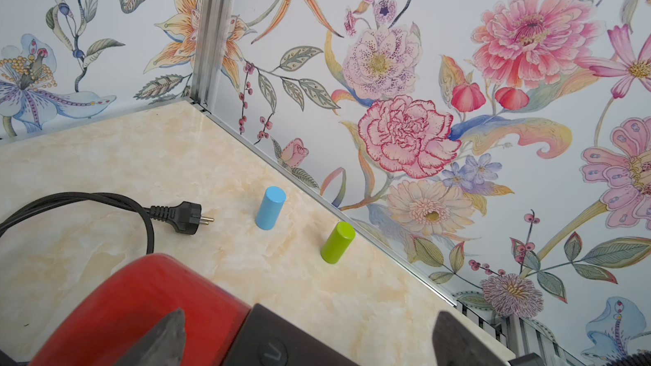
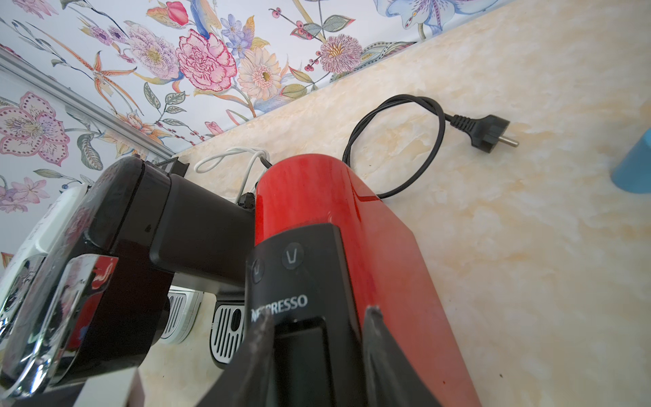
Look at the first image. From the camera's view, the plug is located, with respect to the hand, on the left.
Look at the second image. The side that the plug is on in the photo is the right.
